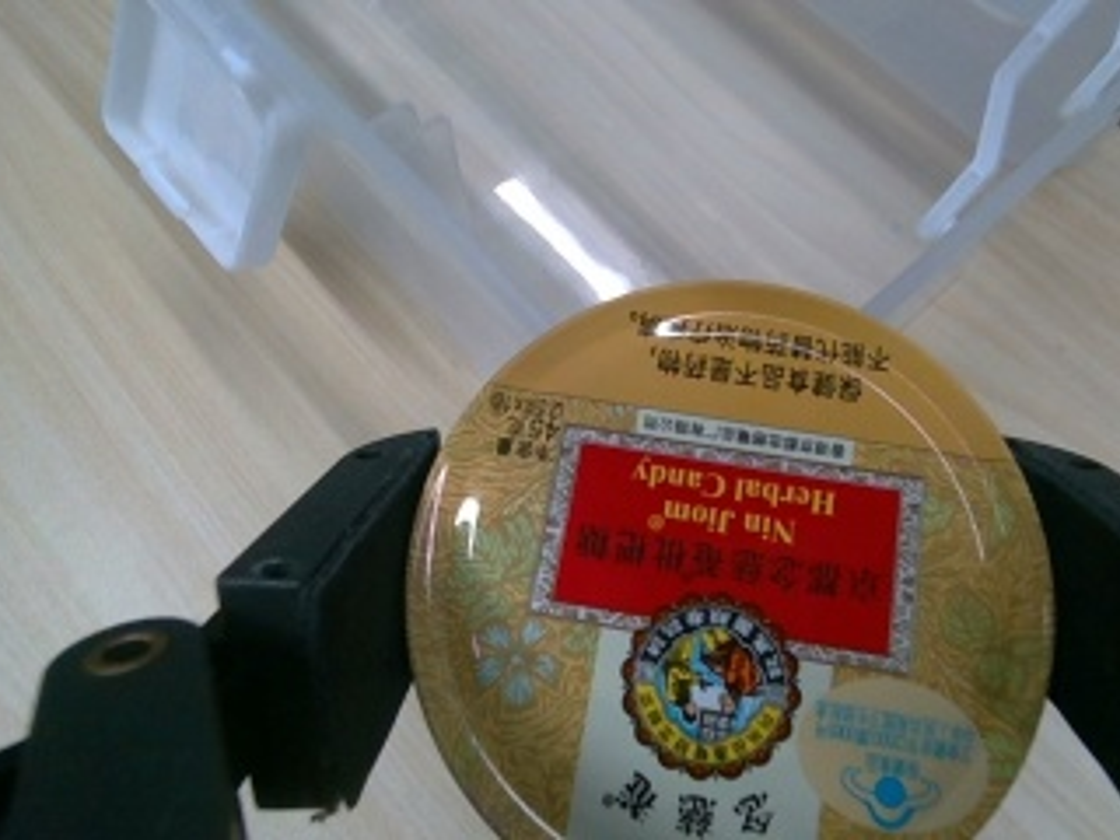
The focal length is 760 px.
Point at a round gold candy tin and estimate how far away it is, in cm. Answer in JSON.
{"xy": [733, 621], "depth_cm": 7.4}
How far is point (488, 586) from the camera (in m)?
0.08
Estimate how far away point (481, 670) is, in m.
0.07
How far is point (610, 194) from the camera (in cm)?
27.7
